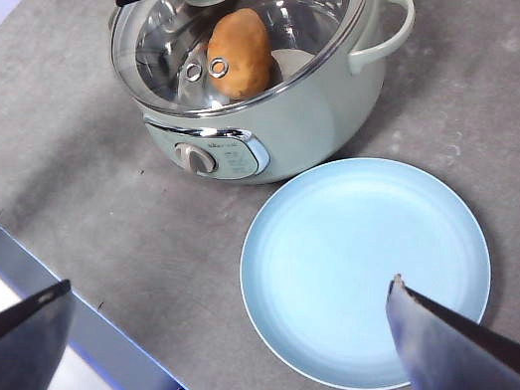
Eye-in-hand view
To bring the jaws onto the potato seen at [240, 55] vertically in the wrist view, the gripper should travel 5.2 centimetres up.
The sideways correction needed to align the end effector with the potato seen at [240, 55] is 0.8 centimetres right.
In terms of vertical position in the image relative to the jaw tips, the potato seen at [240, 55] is further up.
